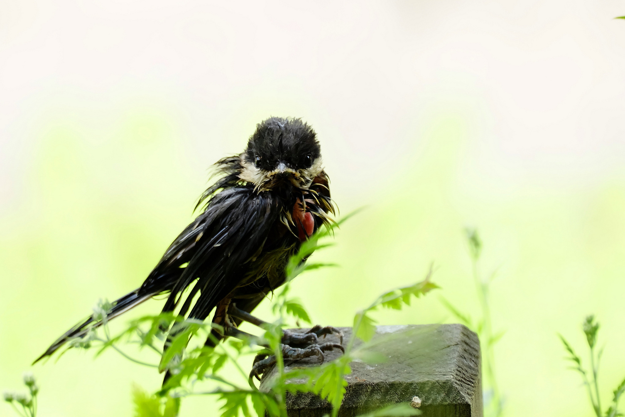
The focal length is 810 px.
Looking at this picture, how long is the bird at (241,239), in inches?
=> 5.1 inches
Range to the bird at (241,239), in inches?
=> 11.3 inches
